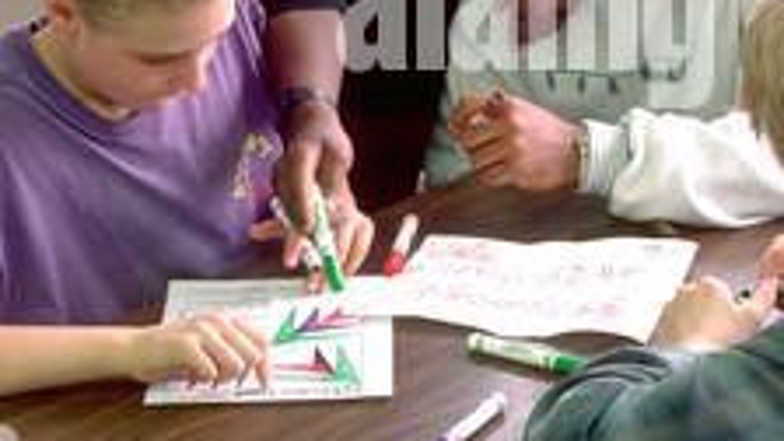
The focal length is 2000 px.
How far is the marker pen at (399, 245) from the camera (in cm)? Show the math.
Edge pixels: (414, 214), (390, 277)
Real size across the line of sight ~ 7.0 cm
Apparent size = sqrt((414 - 390)**2 + (277 - 214)**2) = 67 px
Distance from the camera = focal length * real size / apparent size = 2000 * 7.0 / 67 = 209.0 cm
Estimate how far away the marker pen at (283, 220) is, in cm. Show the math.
Edge pixels: (272, 194), (319, 269)
Real size across the line of sight ~ 9.0 cm
Apparent size = sqrt((319 - 272)**2 + (269 - 194)**2) = 89 px
Distance from the camera = focal length * real size / apparent size = 2000 * 9.0 / 89 = 202.2 cm
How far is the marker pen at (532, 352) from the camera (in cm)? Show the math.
Edge pixels: (467, 338), (578, 368)
Real size across the line of sight ~ 10.4 cm
Apparent size = sqrt((578 - 467)**2 + (368 - 338)**2) = 115 px
Distance from the camera = focal length * real size / apparent size = 2000 * 10.4 / 115 = 180.9 cm
